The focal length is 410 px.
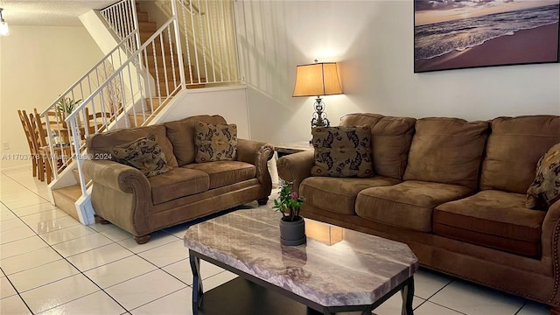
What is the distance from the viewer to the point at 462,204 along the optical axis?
7.59ft

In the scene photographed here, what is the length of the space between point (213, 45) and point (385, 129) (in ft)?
10.7

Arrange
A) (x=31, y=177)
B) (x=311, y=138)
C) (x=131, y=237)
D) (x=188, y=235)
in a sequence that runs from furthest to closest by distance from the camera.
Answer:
(x=31, y=177) > (x=311, y=138) > (x=131, y=237) > (x=188, y=235)

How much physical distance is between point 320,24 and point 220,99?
1496mm

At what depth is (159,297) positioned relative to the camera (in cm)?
249

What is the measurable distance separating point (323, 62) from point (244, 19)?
4.70 feet

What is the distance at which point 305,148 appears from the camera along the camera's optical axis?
147 inches

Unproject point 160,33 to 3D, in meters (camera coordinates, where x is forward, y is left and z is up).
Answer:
(4.62, 1.35, 1.40)

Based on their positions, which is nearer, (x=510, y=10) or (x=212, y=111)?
(x=510, y=10)

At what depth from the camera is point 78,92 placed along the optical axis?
751cm

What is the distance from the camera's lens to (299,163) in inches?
129

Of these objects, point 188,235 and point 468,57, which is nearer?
point 188,235

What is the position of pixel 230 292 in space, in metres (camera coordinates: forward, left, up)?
(2.29, 0.28, -0.76)

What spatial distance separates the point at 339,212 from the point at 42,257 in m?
2.38

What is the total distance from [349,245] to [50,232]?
317cm

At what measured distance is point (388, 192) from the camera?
2631 millimetres

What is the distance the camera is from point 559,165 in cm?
205

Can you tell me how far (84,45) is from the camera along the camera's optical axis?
7.77 m

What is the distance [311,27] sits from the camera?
165 inches

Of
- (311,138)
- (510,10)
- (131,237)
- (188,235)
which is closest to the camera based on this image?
(188,235)

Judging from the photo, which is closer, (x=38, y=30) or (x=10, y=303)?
(x=10, y=303)

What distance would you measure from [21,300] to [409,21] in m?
3.46

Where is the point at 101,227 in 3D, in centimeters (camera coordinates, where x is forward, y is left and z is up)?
(389, 170, -66)
